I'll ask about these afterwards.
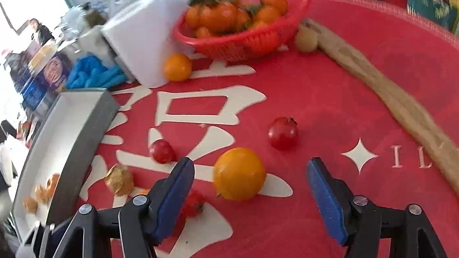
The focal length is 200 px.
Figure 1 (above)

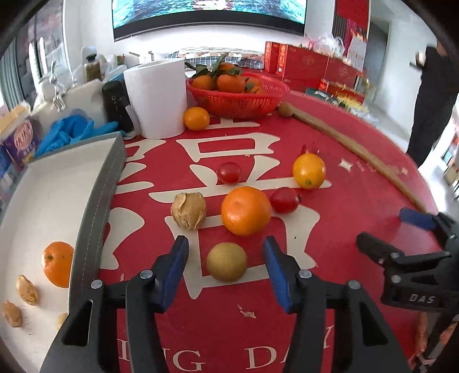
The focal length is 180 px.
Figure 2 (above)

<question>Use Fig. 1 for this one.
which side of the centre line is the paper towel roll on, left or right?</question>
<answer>Left.</answer>
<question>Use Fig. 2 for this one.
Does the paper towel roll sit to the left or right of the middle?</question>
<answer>Left.</answer>
